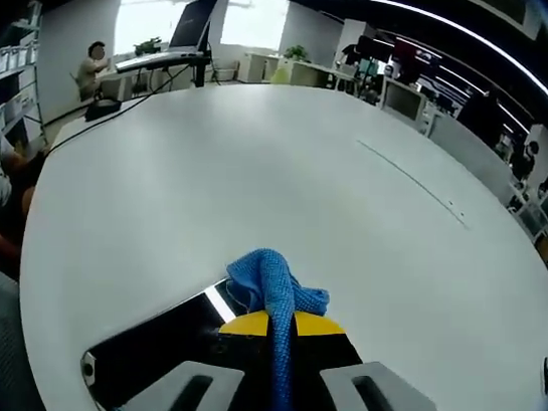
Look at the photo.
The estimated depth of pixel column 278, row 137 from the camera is 13 in.
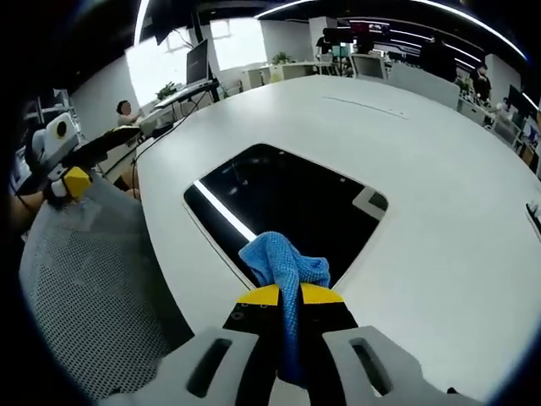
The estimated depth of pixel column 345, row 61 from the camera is 115 in.
